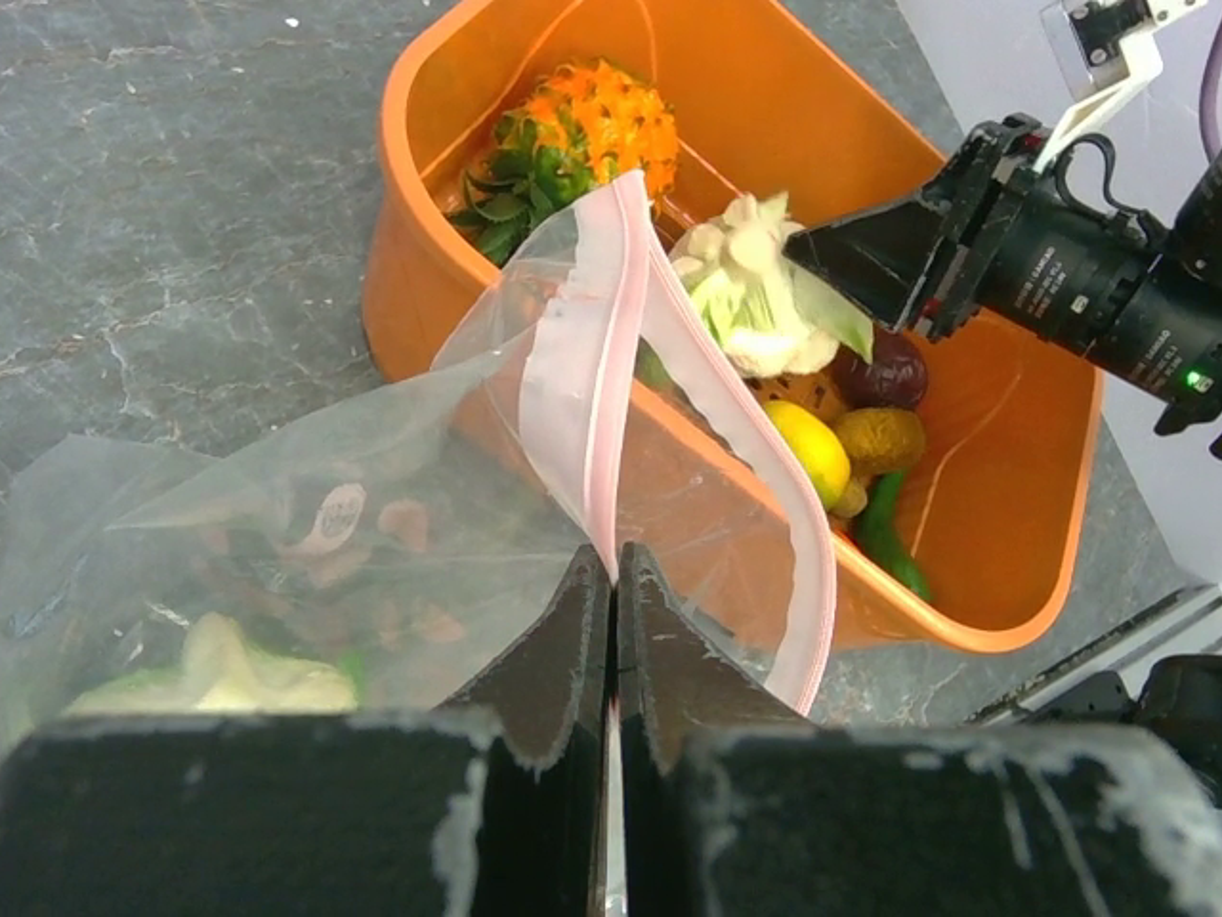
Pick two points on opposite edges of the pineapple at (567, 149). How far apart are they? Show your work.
Real size ≈ 12.3 cm
Endpoints: (462, 194), (669, 107)
Size in the image = √((669 - 462)² + (194 - 107)²) = 225 px
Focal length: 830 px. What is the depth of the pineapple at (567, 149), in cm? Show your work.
Depth = focal length × real size / size in the image = 830 × 12.3 / 225 = 45.4 cm
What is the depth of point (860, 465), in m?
0.51
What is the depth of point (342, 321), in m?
0.45
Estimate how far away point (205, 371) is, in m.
0.41
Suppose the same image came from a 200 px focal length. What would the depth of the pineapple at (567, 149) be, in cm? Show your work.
Depth = focal length × real size / size in the image = 200 × 12.3 / 225 = 10.9 cm
